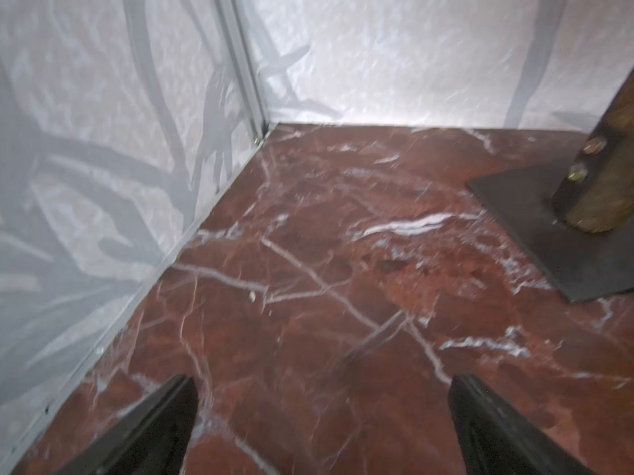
Prompt: Ignoring left-right and up-down, how far ahead of the fingers along the gripper's axis is the dark base plate at (623, 259)?
Options: 33.2 cm | 19.3 cm | 11.3 cm | 56.9 cm
Response: 11.3 cm

Prompt: In this wrist-cam shot, is the dark base plate at (623, 259) on the left or the right side of the fingers?
Options: left | right
Response: right

